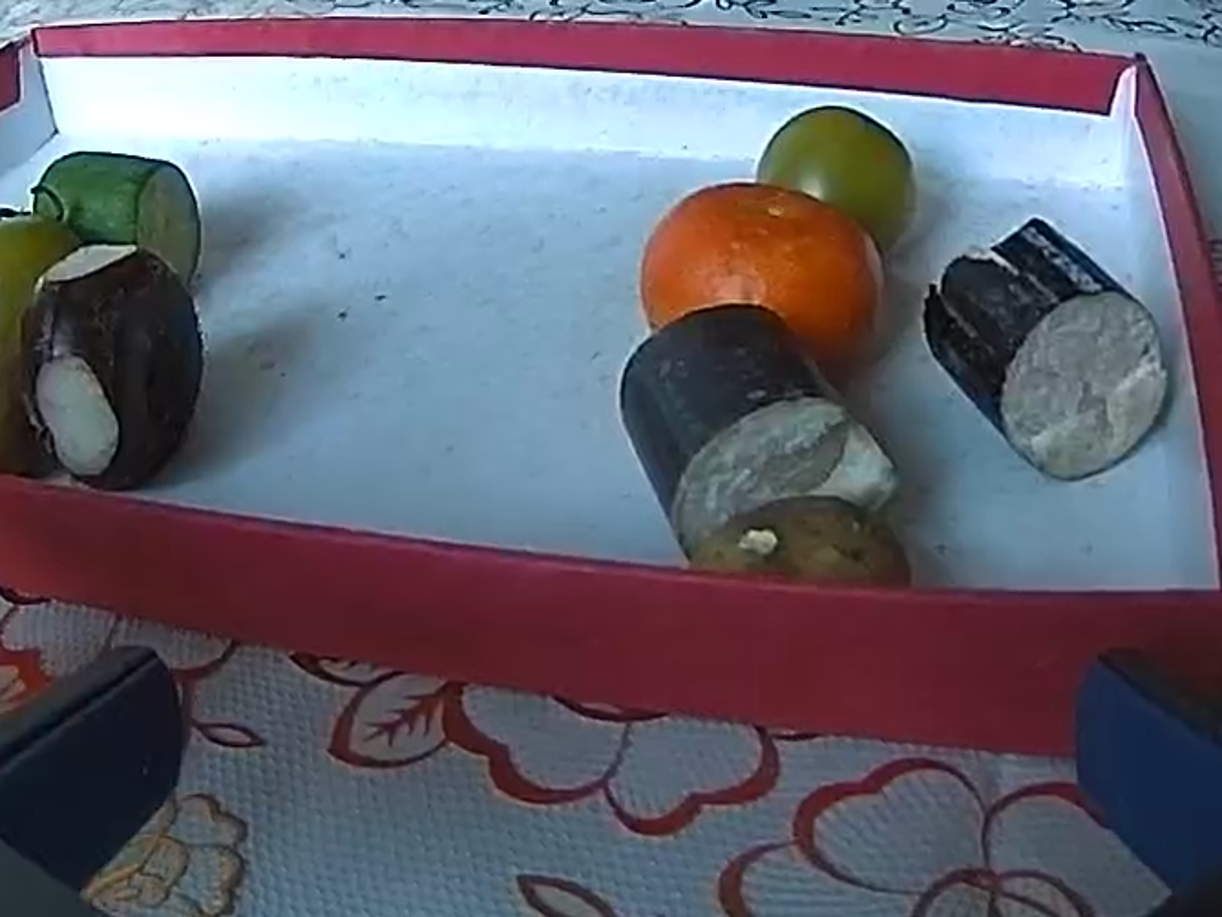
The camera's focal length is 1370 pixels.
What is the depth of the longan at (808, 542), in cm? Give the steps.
Actual size ≈ 2.7 cm
Edge pixels: (698, 542), (895, 542)
Apparent size = 895 − 698 = 197 px
Depth = focal length × actual size / apparent size = 1370 × 2.7 / 197 = 18.8 cm
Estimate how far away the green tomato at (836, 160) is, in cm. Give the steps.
Actual size ≈ 3.1 cm
Edge pixels: (778, 129), (911, 201)
Apparent size = √((911 − 778)² + (201 − 129)²) = 151 px
Depth = focal length × actual size / apparent size = 1370 × 3.1 / 151 = 28.1 cm
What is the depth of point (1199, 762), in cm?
9.4
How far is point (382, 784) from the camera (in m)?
0.18
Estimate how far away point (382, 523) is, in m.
0.23
